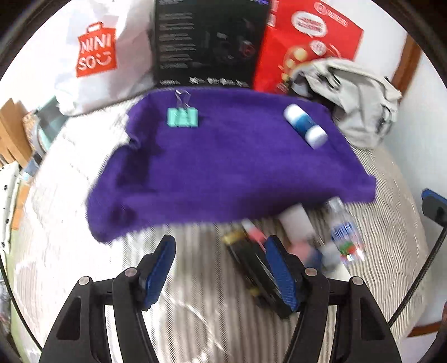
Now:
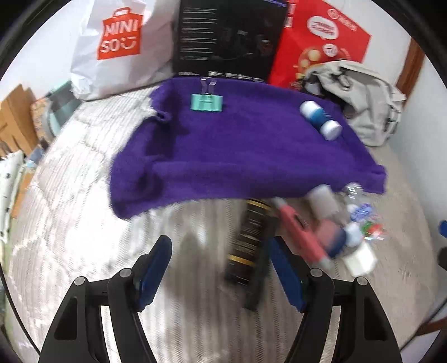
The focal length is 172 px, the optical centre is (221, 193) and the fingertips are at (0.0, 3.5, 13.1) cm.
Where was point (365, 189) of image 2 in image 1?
[353, 201]
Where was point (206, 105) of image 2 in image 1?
[182, 120]
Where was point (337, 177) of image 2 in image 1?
[321, 191]
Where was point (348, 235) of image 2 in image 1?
[324, 256]
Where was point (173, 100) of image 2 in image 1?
[149, 118]
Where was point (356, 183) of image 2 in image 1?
[338, 198]
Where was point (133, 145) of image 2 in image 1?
[106, 177]
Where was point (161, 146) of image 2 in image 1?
[135, 173]
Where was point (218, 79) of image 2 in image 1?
[195, 89]
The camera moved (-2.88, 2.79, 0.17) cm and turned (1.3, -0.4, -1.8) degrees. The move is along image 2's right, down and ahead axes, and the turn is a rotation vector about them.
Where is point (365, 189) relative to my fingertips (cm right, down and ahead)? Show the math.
In image 1: (353, 201)
Lens distortion: too large to triangulate
Estimated depth ≈ 19.0 cm
Right of the camera ≈ 21.7 cm
Down from the camera ≈ -0.6 cm
Offset = (right, down, depth) - fingertips = (21.7, -0.6, 19.0) - (0.0, 3.5, 13.1) = (21.7, -4.1, 5.9) cm
Is that point where the fingertips would close? no
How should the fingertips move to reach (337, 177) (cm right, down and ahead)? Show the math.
In image 1: (321, 191)
Lens distortion: too large to triangulate
Estimated depth ≈ 15.9 cm
Right of the camera ≈ 13.0 cm
Down from the camera ≈ -1.8 cm
Offset = (right, down, depth) - fingertips = (13.0, -1.8, 15.9) - (0.0, 3.5, 13.1) = (13.0, -5.3, 2.8) cm
Is that point where the fingertips would close? no
